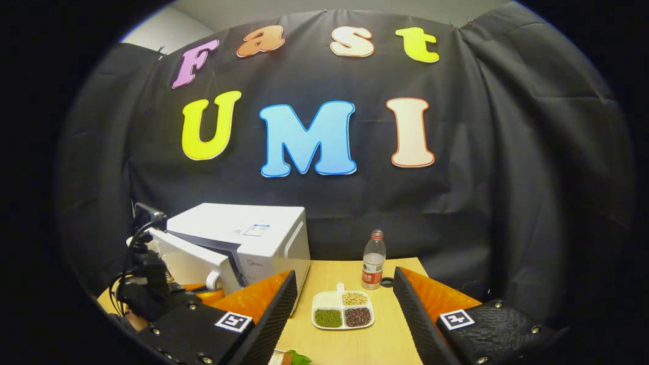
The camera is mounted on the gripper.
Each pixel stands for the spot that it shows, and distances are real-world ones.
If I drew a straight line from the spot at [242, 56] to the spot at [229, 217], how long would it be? Approximately 74.3 cm.
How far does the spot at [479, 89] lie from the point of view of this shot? Approximately 52.0 cm.
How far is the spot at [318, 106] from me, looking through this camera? Approximately 63.7 cm.
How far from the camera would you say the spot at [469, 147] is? Approximately 57.9 cm.
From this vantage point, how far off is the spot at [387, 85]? Approximately 61.4 cm.
